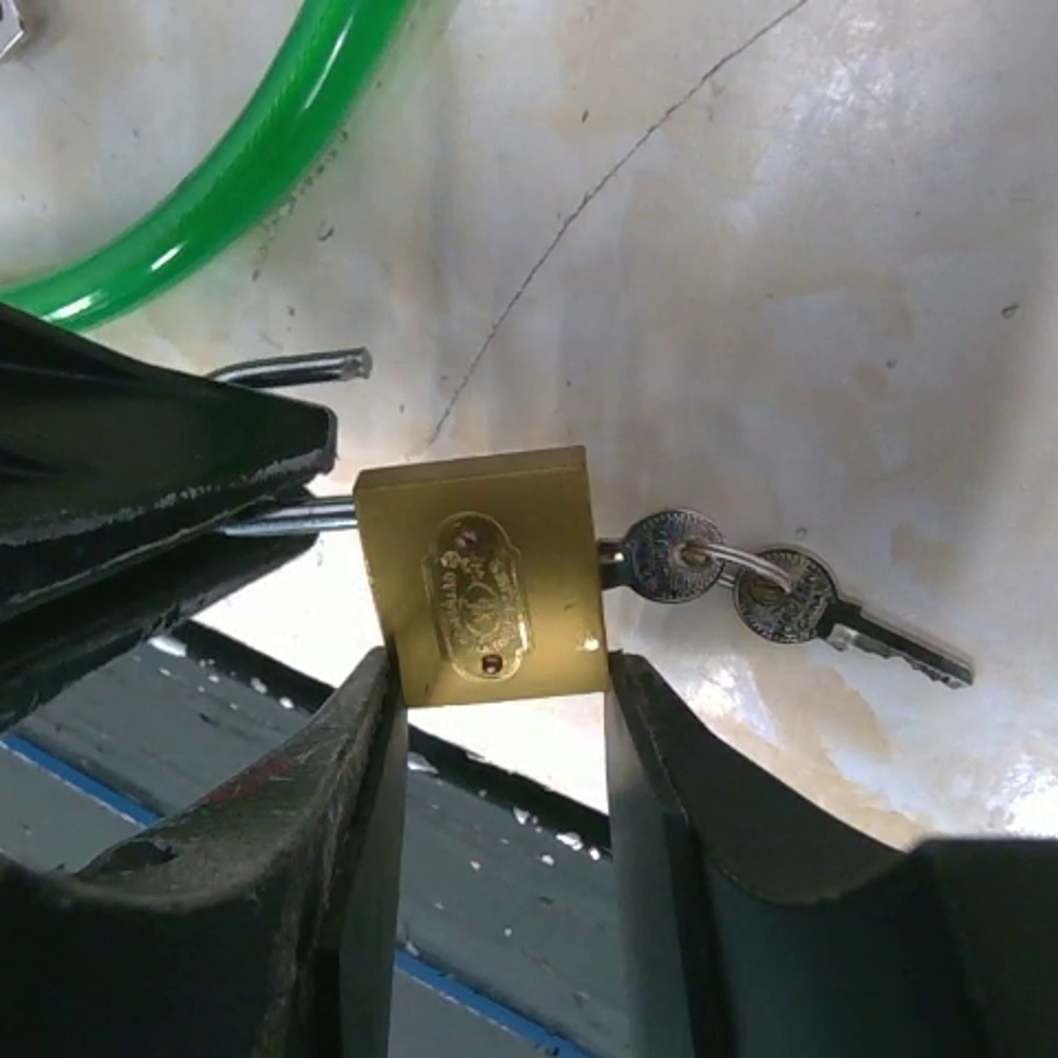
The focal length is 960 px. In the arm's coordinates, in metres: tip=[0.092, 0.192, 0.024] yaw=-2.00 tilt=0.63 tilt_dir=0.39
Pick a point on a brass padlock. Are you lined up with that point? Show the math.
Brass padlock: at (479, 538)
Going straight down, the gripper lands at: (522, 667)
Offset right in the picture ≈ 0.001 m
Offset up in the picture ≈ 0.029 m
Picture right, in the arm's axes = (cos(yaw), sin(yaw)) = (cos(-2.00), sin(-2.00)) = (-0.416, -0.909)
Picture up, in the arm's axes = (-sin(yaw), cos(yaw)) = (0.909, -0.416)
Move = offset right × picture right + offset up × picture up = 0.001 × (-0.416, -0.909) + 0.029 × (0.909, -0.416) = (0.026, -0.013) m
Goal = tip + move = (0.092, 0.192) + (0.026, -0.013) = (0.118, 0.179) m
Distance to move = √(0.026² + (-0.013)²) = 0.029 m
Lined up (within 0.02 m)? 0.029 ≥ 0.02, so no
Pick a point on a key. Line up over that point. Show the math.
Key: at (803, 616)
Going straight down, the gripper lands at: (522, 667)
Offset right in the picture ≈ 0.039 m
Offset up in the picture ≈ 0.015 m
Picture right, in the arm's axes = (cos(yaw), sin(yaw)) = (cos(-2.00), sin(-2.00)) = (-0.416, -0.909)
Picture up, in the arm's axes = (-sin(yaw), cos(yaw)) = (0.909, -0.416)
Move = offset right × picture right + offset up × picture up = 0.039 × (-0.416, -0.909) + 0.015 × (0.909, -0.416) = (-0.003, -0.042) m
Goal = tip + move = (0.092, 0.192) + (-0.003, -0.042) = (0.089, 0.150) m
Distance to move = √((-0.003)² + (-0.042)²) = 0.042 m
Lined up before the move (within 0.02 m)? 0.042 ≥ 0.02, so no
